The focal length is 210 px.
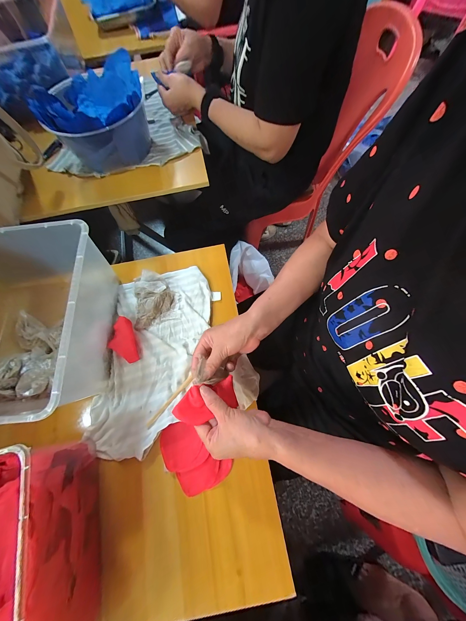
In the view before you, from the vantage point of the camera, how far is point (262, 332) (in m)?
0.33

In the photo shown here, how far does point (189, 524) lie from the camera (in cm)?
34.7

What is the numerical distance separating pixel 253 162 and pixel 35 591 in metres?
0.81

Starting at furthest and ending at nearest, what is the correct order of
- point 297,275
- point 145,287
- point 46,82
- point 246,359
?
point 46,82 > point 145,287 > point 246,359 > point 297,275

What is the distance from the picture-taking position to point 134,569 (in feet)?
1.05

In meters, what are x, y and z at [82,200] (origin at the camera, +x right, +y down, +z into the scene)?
(-0.353, -0.259, 0.491)

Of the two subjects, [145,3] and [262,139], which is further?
[145,3]

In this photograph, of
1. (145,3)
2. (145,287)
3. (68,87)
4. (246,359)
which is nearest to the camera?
(246,359)

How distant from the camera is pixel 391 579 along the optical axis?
0.63 m

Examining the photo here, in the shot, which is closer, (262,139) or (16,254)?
(16,254)

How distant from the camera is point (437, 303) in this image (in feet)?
0.57

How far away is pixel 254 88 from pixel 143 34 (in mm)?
821

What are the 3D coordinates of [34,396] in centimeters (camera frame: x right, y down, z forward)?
(-36.1, 15.7, 38.0)

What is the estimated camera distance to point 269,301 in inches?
13.05

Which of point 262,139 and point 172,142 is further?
point 172,142

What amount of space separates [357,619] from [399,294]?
3.324 ft

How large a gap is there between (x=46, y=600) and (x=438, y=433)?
44.7 cm

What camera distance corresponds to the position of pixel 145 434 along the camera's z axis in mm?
361

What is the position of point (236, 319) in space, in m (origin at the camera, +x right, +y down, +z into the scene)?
(0.005, 0.015, 0.329)

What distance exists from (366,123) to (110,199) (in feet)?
2.19

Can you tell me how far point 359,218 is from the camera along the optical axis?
236 millimetres

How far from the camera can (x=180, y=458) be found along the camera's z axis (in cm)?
34.9

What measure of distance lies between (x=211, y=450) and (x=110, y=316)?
318 millimetres
